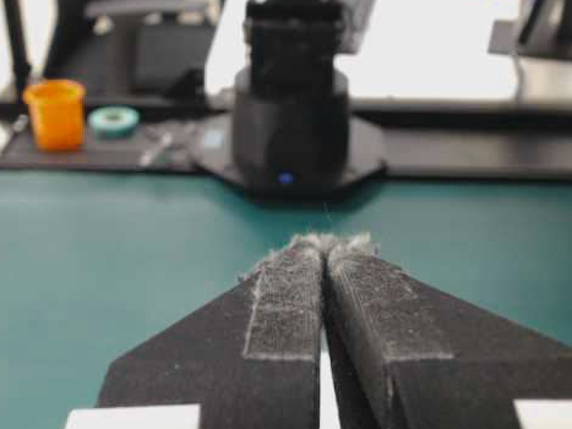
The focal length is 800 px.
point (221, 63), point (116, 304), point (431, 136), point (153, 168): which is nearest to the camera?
point (116, 304)

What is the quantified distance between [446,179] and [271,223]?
0.690 feet

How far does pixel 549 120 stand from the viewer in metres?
0.97

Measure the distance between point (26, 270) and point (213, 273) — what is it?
0.515 feet

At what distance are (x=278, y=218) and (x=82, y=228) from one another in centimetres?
18.1

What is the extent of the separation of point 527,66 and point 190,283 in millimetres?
711

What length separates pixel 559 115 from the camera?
0.97 metres

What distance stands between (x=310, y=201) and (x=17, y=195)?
28.6 centimetres

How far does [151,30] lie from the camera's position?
2037mm

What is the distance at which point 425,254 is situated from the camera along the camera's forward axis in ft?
2.33

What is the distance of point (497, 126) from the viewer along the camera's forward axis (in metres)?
0.96

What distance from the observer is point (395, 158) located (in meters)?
0.88

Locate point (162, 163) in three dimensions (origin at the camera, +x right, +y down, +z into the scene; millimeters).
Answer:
(-128, -53, 825)

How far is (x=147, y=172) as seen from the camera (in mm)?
823

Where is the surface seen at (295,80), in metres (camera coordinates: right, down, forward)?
(0.009, -0.125, 0.746)

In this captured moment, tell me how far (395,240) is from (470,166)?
189mm

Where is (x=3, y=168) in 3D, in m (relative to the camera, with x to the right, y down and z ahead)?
(-0.291, -0.047, 0.818)

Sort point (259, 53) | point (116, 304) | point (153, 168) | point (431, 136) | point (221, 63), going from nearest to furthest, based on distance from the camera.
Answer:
point (116, 304) → point (259, 53) → point (153, 168) → point (431, 136) → point (221, 63)

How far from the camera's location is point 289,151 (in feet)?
2.55

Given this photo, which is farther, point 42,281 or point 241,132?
point 241,132

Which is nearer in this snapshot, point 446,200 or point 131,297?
point 131,297

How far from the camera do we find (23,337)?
0.59 meters

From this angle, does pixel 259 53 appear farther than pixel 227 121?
No
